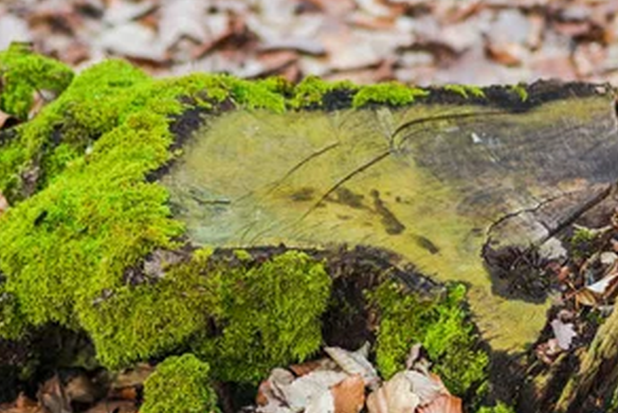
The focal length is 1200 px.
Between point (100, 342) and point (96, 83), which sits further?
point (96, 83)

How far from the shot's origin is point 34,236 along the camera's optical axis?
3079 millimetres

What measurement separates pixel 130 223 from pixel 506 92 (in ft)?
3.78

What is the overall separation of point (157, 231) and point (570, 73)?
9.65 ft

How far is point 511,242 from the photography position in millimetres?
2897

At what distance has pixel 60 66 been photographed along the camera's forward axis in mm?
3961

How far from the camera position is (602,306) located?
275 centimetres

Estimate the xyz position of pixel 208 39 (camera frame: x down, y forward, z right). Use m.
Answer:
(-0.77, 5.53, -0.46)

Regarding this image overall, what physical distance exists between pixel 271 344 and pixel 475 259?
1.79ft

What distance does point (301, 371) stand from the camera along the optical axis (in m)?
3.03

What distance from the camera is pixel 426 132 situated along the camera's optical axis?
3.27 meters

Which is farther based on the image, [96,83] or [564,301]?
[96,83]

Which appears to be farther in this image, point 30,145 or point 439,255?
point 30,145

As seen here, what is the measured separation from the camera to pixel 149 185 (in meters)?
3.05

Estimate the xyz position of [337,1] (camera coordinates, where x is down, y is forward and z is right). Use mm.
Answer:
(-980, 5767, 135)

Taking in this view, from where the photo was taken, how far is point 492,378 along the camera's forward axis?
9.01ft

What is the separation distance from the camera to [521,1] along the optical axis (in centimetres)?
574

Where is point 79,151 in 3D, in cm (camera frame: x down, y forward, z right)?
(-16, 343, -66)

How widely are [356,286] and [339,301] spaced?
7cm

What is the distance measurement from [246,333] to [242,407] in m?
0.24

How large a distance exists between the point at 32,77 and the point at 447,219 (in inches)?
62.8
